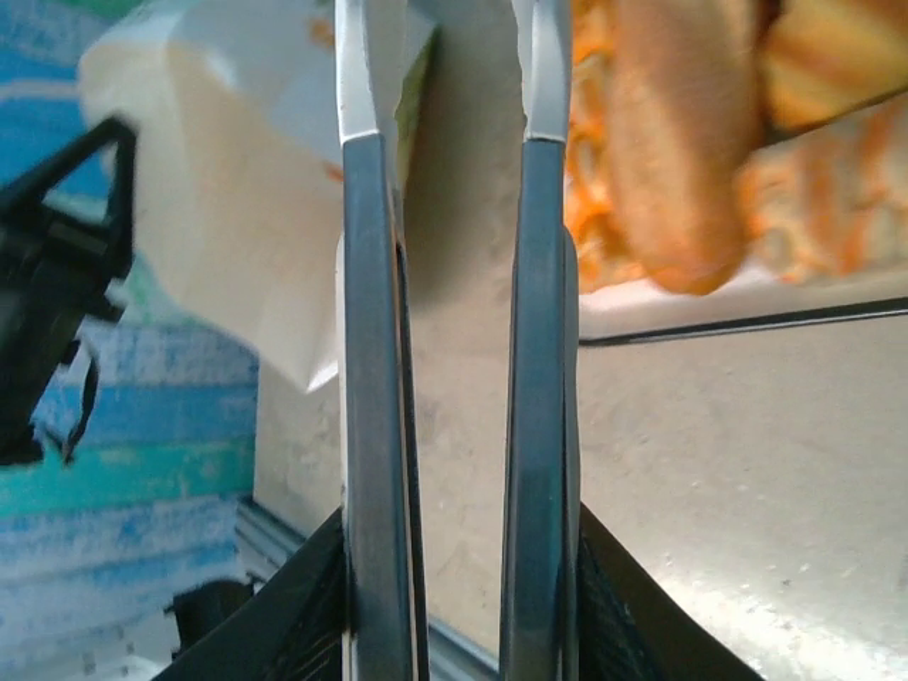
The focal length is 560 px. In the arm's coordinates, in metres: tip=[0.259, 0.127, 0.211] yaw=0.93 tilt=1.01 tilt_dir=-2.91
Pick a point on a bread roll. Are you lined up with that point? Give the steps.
Bread roll: at (685, 126)
Going straight down, the gripper lands at: (861, 442)
Gap right in the image ≈ -0.039 m
Gap up in the image ≈ 0.134 m
Image right, in the arm's axes = (cos(yaw), sin(yaw)) = (cos(0.93), sin(0.93)) = (0.598, 0.802)
Image up, in the arm's axes = (-sin(yaw), cos(yaw)) = (-0.802, 0.598)
Move = gap right · image right + gap up · image up = -0.039 · (0.598, 0.802) + 0.134 · (-0.802, 0.598) = (-0.131, 0.049) m
Target = tip + move = (0.259, 0.127) + (-0.131, 0.049) = (0.128, 0.176) m
Distance to move = √((-0.131)² + 0.049²) = 0.140 m
Lined up (within 0.02 m)? 0.140 ≥ 0.02, so no
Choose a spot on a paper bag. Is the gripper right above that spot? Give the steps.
Paper bag: at (222, 84)
Going straight down, the gripper lands at: (861, 442)
Gap right in the image ≈ -0.225 m
Gap up in the image ≈ 0.190 m
Image right, in the arm's axes = (cos(yaw), sin(yaw)) = (cos(0.93), sin(0.93)) = (0.598, 0.802)
Image up, in the arm's axes = (-sin(yaw), cos(yaw)) = (-0.802, 0.598)
Move = gap right · image right + gap up · image up = -0.225 · (0.598, 0.802) + 0.190 · (-0.802, 0.598) = (-0.287, -0.067) m
Target = tip + move = (0.259, 0.127) + (-0.287, -0.067) = (-0.028, 0.060) m
Distance to move = √((-0.287)² + (-0.067)²) = 0.295 m
Lined up (within 0.02 m)? 0.295 ≥ 0.02, so no
